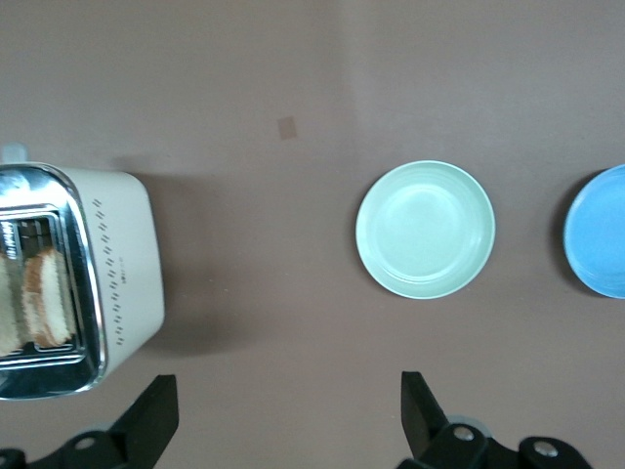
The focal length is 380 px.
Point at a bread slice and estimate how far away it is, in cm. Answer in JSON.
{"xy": [49, 313], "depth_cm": 38.1}
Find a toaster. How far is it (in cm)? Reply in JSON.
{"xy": [81, 282], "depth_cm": 38.7}
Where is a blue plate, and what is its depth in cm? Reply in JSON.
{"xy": [596, 219], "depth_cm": 55.7}
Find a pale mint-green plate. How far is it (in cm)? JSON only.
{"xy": [426, 217], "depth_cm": 55.6}
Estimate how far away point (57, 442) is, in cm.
59.8
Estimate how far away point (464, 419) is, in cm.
60.1
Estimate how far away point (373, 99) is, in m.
0.540
